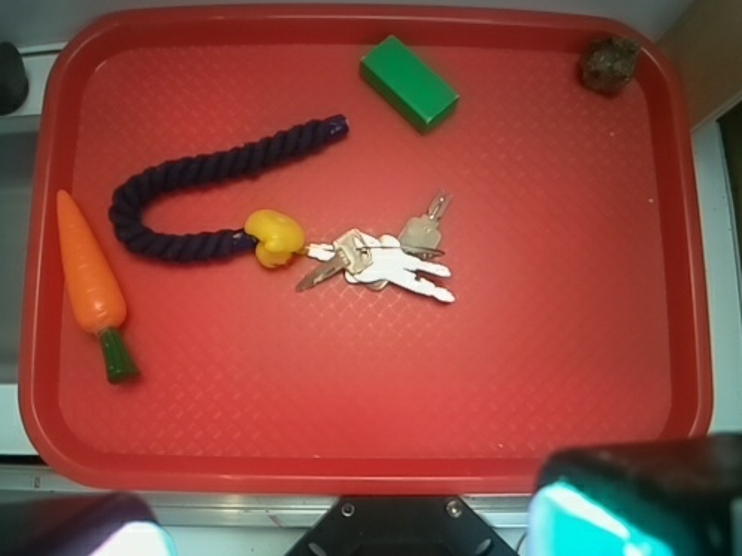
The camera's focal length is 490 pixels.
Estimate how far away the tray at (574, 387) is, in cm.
29.9
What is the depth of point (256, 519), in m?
0.29
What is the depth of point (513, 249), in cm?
30.5
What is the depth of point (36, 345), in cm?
28.1
